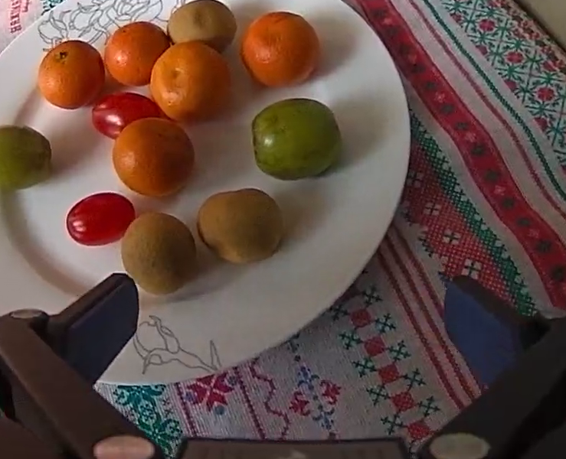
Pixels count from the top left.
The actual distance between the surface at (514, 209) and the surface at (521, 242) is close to 1.6 centimetres.
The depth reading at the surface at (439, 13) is 23.6 centimetres.
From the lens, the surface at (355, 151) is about 21.2 centimetres away.
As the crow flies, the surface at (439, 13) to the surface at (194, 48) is 11.0 centimetres.
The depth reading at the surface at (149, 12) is 25.8 centimetres.
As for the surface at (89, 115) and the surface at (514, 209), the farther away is the surface at (89, 115).
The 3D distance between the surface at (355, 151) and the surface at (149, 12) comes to 12.8 centimetres.
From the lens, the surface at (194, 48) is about 21.6 centimetres away.
